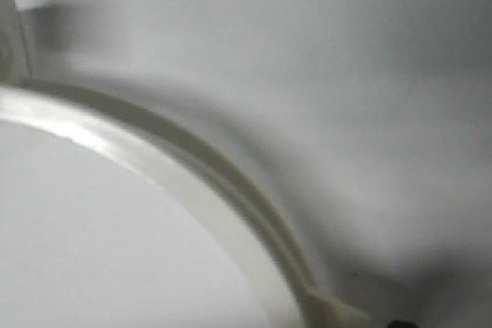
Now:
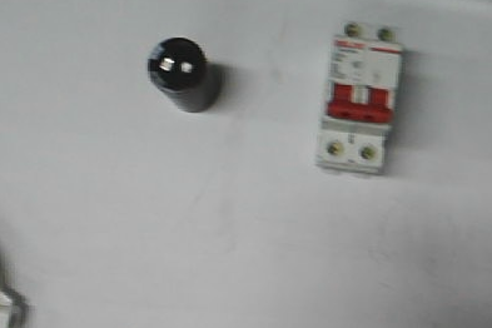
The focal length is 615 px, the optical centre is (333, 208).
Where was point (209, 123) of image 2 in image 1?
out of view
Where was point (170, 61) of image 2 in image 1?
out of view
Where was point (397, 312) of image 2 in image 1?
out of view
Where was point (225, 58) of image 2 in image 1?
out of view
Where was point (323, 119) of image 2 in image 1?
out of view
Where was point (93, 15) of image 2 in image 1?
out of view
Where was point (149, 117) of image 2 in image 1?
out of view
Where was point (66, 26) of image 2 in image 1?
out of view
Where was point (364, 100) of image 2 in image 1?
out of view
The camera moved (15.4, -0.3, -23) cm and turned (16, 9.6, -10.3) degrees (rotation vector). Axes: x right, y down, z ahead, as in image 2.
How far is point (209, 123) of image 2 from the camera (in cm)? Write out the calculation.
Match in image 1: out of view, so can't triangulate
Depth by eye ≈ 36.6 cm
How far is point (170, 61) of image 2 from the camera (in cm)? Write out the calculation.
Match in image 1: out of view, so can't triangulate
Depth by eye ≈ 32.0 cm
